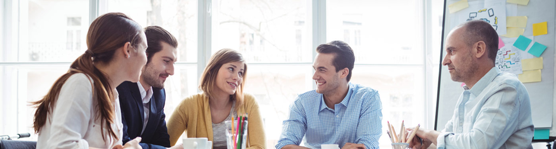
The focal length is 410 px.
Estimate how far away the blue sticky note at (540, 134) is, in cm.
249.8
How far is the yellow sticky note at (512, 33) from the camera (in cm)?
263.3
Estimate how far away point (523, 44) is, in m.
2.600
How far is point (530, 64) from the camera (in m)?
2.561
